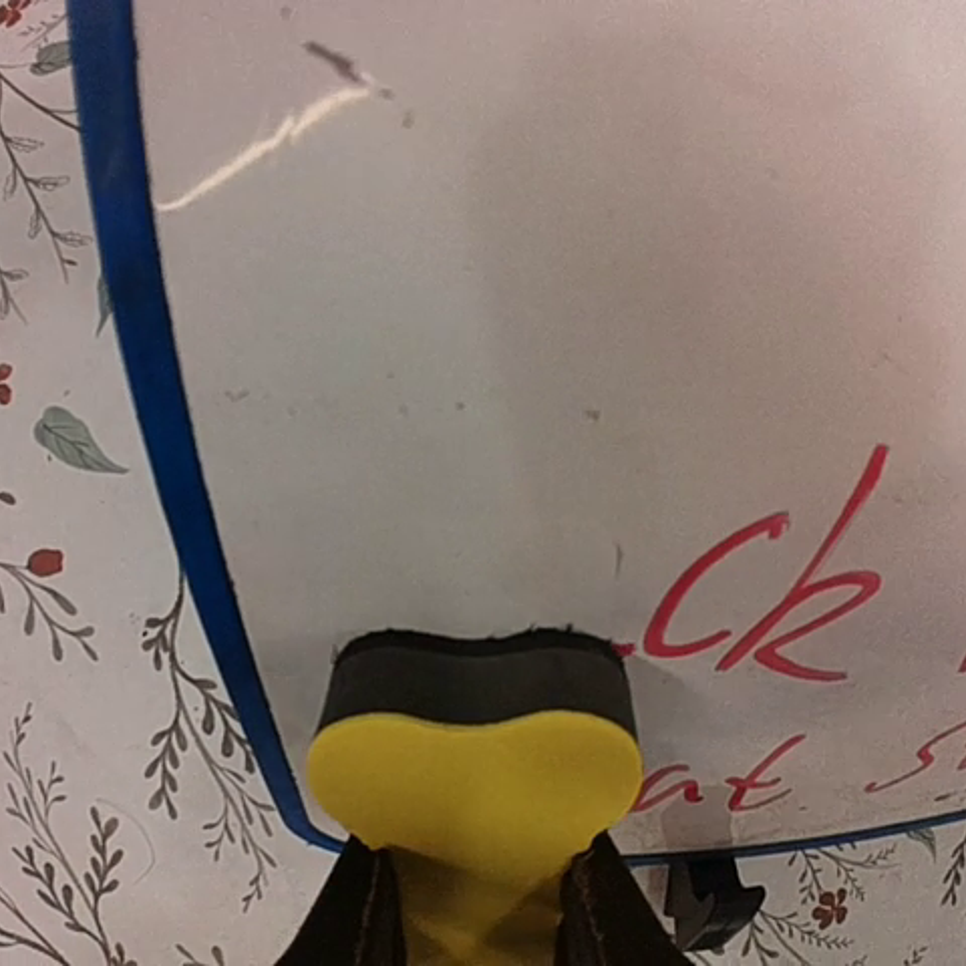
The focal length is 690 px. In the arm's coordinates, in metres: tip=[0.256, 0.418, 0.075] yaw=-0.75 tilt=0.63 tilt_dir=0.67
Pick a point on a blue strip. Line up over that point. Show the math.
Blue strip: pixel (101, 35)
Spot straight below the gripper: (479, 832)
Offset right in the image: about -0.033 m
Offset up in the image: about 0.075 m
Image right, in the arm's axes = (cos(yaw), sin(yaw)) = (cos(-0.75), sin(-0.75)) = (0.732, -0.682)
Image up, in the arm's axes = (-sin(yaw), cos(yaw)) = (0.682, 0.732)
Move = offset right * image right + offset up * image up = -0.033 * (0.732, -0.682) + 0.075 * (0.682, 0.732) = (0.027, 0.077) m
New position = tip + move = (0.256, 0.418) + (0.027, 0.077) = (0.283, 0.495) m
Length of the move = sqrt(0.027^2 + 0.077^2) = 0.082 m
Lined up already (within 0.02 m)? 0.082 >= 0.02, so no
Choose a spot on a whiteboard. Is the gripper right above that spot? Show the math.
Whiteboard: pixel (675, 331)
Spot straight below the gripper: (479, 832)
Offset right in the image: about 0.013 m
Offset up in the image: about 0.058 m
Image right, in the arm's axes = (cos(yaw), sin(yaw)) = (cos(-0.75), sin(-0.75)) = (0.732, -0.682)
Image up, in the arm's axes = (-sin(yaw), cos(yaw)) = (0.682, 0.732)
Move = offset right * image right + offset up * image up = 0.013 * (0.732, -0.682) + 0.058 * (0.682, 0.732) = (0.049, 0.034) m
New position = tip + move = (0.256, 0.418) + (0.049, 0.034) = (0.305, 0.452) m
Length of the move = sqrt(0.049^2 + 0.034^2) = 0.060 m
Lined up (within 0.02 m)? 0.060 >= 0.02, so no
